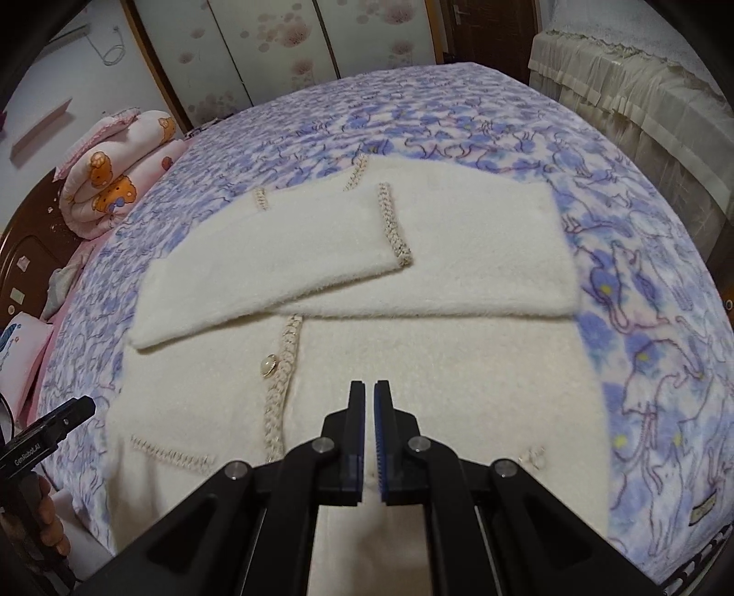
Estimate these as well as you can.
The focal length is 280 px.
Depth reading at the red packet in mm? Not in frame.
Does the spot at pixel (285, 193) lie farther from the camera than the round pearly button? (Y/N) Y.
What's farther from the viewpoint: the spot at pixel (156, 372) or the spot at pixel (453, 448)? spot at pixel (156, 372)
